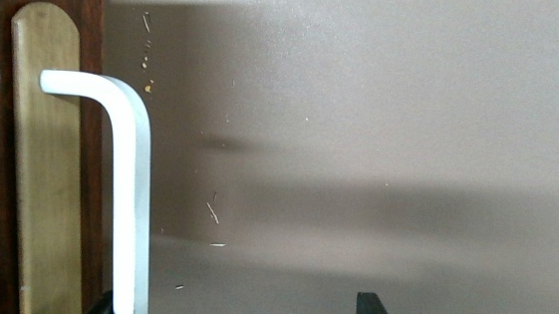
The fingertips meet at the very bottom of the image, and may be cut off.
**Question:** Give the horizontal offset in the image from the fingertips to the handle bar at (131,220).
**Answer:** 3.3 cm left to line up with the handle bar at (131,220).

